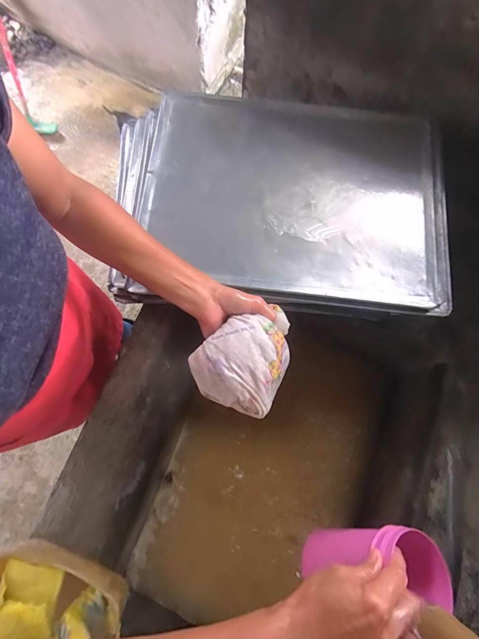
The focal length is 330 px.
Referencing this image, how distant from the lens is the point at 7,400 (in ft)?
0.828

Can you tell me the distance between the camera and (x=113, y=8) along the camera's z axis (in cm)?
142.4

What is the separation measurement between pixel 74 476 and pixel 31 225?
442 mm

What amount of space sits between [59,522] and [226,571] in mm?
352

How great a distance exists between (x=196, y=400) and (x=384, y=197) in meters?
0.534

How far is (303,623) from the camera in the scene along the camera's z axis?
0.895 ft

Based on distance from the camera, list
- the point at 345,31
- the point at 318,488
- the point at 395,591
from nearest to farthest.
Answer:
the point at 395,591, the point at 345,31, the point at 318,488

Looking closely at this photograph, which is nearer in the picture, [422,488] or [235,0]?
[422,488]

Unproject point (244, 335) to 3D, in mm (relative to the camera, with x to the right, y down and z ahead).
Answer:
(6, 18, 367)

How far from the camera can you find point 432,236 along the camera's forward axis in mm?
491

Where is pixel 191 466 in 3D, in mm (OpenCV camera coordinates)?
(-103, 313, 698)

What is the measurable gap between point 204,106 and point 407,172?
0.353m

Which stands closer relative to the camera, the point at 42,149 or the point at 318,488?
the point at 42,149

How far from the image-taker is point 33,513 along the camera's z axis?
117.3 centimetres

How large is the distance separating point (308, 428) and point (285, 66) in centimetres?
74.1

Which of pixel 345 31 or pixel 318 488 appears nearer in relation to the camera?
pixel 345 31

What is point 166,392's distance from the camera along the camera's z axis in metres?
0.553

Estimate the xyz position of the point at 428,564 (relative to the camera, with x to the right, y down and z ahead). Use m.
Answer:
(0.193, 0.250, 0.333)

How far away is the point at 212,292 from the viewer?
397 mm

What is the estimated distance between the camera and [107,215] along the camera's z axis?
394mm

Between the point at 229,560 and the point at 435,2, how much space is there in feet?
3.260

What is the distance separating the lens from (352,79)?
592 millimetres

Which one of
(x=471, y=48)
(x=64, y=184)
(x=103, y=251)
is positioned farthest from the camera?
(x=471, y=48)
